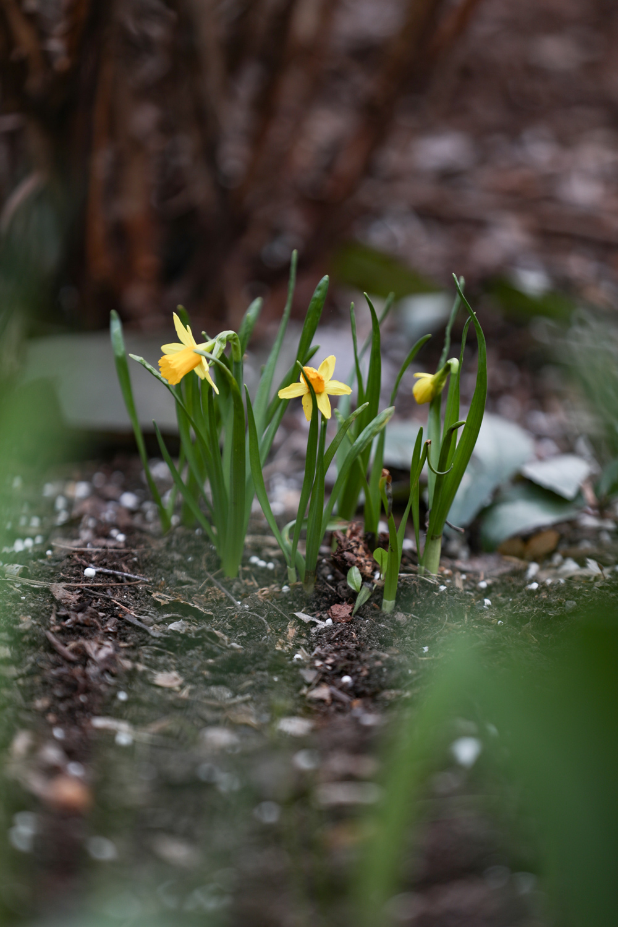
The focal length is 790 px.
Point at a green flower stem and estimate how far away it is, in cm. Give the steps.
Location: (316, 515)
Edges: (307, 593), (323, 417)
Span in the image = sqrt((323 - 307)**2 + (593 - 417)**2) = 177 px
Physical span ~ 11.5 cm
Distance = focal length * physical span / span in the image = 790 * 11.5 / 177 = 51.3 cm
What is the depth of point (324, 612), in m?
0.53
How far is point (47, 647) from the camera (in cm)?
47.1
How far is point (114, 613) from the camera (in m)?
0.50
